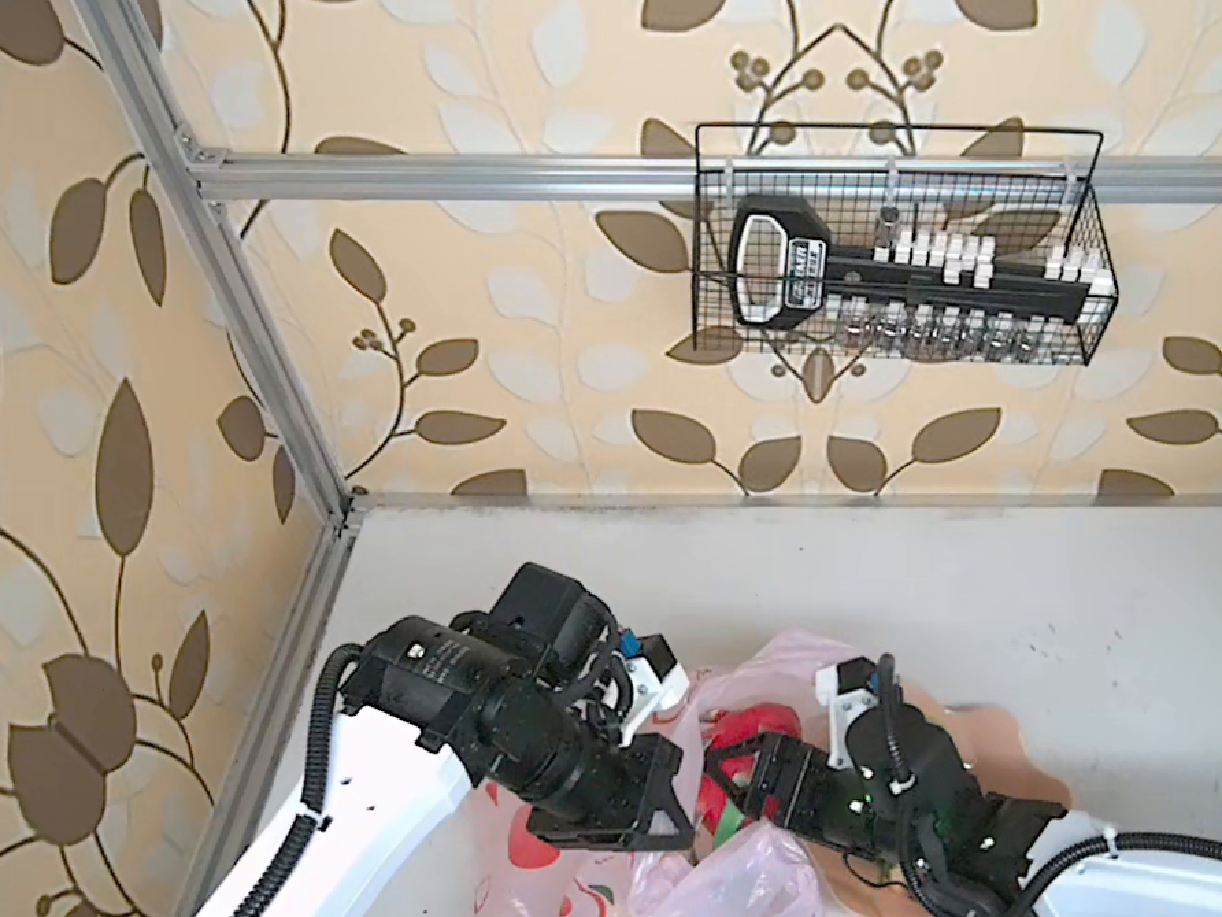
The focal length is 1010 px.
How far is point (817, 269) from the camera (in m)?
0.85
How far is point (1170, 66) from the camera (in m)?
0.87
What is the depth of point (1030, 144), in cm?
91.7
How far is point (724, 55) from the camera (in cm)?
86.3
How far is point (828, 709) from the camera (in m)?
0.79
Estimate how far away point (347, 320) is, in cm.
107.3
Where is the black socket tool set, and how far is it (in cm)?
(908, 292), 85.9 cm
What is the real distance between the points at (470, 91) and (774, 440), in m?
0.48
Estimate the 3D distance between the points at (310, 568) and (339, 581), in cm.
9.4
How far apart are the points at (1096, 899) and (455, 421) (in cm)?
89.8
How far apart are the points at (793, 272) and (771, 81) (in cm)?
17.7
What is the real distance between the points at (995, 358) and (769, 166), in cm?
27.1
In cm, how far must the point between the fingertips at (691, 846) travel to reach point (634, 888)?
5.0
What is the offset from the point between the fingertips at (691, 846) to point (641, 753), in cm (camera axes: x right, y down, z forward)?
-2.7, -7.5, -7.0
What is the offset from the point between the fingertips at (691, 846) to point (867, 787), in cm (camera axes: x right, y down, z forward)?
11.9, -4.8, -3.9
